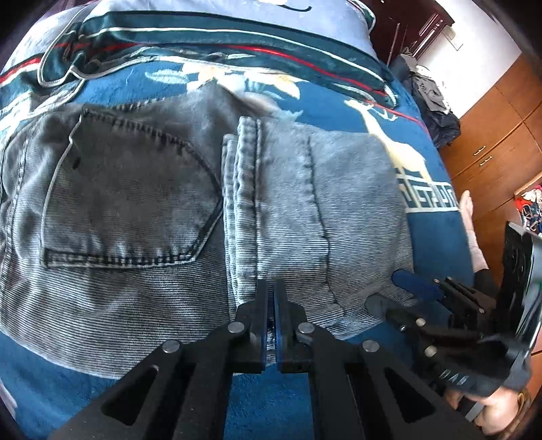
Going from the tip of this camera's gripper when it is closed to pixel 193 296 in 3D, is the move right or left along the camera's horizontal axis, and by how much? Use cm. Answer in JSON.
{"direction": "left", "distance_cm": 4.2}

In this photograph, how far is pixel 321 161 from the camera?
175mm

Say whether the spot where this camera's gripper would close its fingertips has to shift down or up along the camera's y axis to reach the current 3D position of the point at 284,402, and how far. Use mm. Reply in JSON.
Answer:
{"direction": "down", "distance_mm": 85}

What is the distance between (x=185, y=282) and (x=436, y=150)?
0.565m

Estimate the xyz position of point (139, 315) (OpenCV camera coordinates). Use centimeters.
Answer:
(-6.8, 4.4, 8.9)

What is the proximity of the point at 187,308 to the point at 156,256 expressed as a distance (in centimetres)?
3.6

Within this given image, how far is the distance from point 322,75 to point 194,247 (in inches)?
13.99

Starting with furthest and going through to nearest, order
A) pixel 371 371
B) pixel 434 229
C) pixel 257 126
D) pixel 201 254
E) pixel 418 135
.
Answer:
pixel 418 135 > pixel 434 229 > pixel 257 126 > pixel 201 254 > pixel 371 371

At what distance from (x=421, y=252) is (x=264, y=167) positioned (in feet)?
0.731

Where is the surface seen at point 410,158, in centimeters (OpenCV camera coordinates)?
(24.8, -12.8, 28.3)

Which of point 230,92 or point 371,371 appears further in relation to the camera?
point 230,92

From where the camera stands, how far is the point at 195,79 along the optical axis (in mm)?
205

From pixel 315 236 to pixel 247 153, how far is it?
0.082 metres

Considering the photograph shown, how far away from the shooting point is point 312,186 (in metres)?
0.166

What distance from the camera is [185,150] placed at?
14.5 centimetres

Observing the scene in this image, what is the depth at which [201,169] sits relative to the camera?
0.148 meters

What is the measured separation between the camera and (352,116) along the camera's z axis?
26.7cm

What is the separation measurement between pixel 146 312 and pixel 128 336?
0.017 meters

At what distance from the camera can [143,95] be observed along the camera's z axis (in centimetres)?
17.2

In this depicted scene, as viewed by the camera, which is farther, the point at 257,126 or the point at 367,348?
the point at 257,126

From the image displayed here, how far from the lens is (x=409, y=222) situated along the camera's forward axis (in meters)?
0.227

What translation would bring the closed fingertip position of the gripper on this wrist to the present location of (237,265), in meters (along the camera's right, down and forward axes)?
(-0.018, -0.015, -0.005)

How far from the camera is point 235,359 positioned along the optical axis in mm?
66

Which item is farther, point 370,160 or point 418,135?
point 418,135

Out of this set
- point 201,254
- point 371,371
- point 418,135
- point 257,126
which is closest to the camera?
point 371,371

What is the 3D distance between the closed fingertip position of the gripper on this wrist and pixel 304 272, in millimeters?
27

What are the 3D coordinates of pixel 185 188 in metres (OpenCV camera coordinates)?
(-0.057, -0.031, 0.136)
